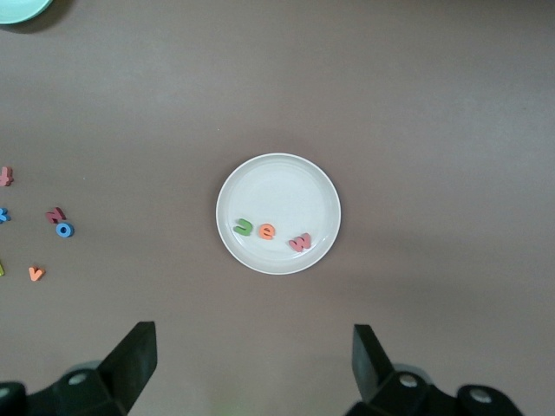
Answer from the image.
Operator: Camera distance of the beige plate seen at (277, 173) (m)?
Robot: 0.537 m
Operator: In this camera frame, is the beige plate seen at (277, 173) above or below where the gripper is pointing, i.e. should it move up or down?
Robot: up
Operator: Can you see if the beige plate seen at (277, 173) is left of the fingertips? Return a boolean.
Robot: false
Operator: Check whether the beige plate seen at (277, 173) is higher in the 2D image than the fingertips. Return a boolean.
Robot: true
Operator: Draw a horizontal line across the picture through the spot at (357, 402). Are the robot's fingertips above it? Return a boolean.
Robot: true
